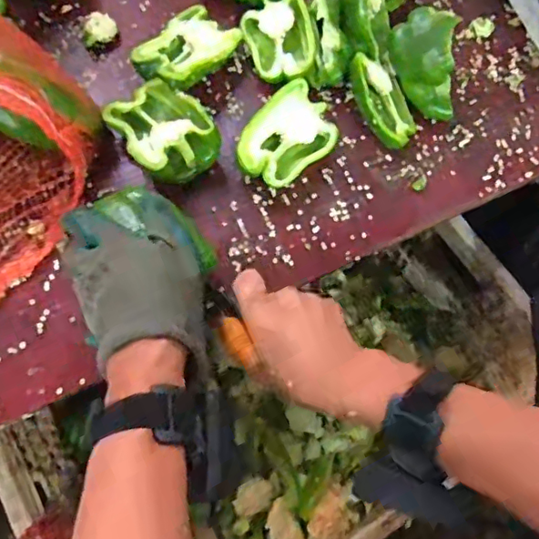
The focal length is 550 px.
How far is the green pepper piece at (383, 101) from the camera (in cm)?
54.3
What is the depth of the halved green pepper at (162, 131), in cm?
52.2
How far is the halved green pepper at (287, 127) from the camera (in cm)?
52.5
